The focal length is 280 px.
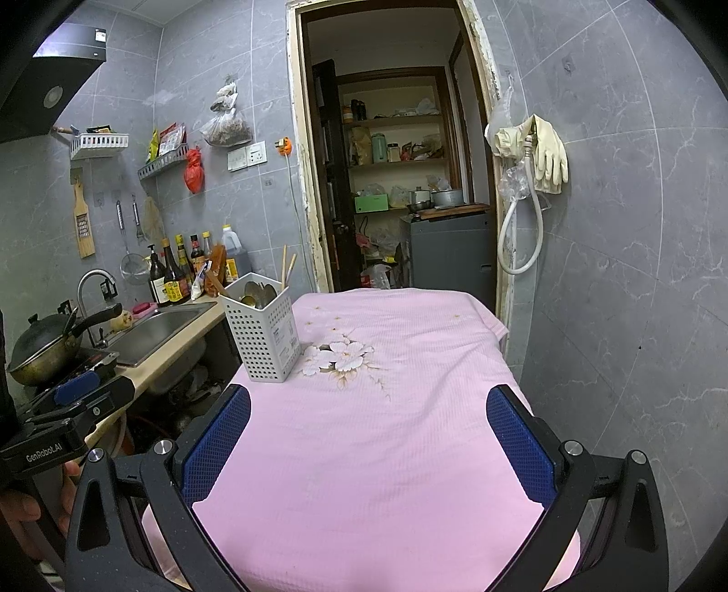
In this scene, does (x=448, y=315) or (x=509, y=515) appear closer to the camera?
(x=509, y=515)

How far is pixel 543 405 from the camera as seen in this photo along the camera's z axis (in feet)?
2.837

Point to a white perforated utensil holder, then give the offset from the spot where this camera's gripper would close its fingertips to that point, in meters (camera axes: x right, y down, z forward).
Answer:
[263, 329], offset (-0.159, -0.002, 0.280)

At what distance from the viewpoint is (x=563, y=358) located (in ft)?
2.430

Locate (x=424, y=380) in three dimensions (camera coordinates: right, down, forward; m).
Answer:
(0.091, 0.113, 0.415)

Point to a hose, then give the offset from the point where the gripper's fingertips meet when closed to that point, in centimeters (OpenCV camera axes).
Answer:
[540,234], offset (58.0, -28.0, 64.9)

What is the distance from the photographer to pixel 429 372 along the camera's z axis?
43.2cm

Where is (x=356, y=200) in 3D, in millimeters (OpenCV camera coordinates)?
(-71, -812, 2015)

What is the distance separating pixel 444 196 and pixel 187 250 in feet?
4.566

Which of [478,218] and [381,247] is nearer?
[478,218]

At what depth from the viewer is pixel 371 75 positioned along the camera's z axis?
1.658 meters

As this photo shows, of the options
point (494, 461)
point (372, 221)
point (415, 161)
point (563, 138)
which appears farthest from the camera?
point (372, 221)

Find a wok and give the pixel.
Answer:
[41, 351]

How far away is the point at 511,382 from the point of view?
37.5cm

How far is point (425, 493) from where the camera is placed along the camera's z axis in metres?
0.236

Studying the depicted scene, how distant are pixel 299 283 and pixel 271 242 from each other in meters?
0.198

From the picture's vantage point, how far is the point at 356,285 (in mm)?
1881

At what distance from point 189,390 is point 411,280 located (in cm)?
122.4

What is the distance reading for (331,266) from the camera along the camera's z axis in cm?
113.5

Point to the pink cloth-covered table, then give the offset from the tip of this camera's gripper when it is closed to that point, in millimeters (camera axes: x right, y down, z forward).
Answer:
[373, 437], offset (9, 125, 192)

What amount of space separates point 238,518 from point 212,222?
3.643 ft
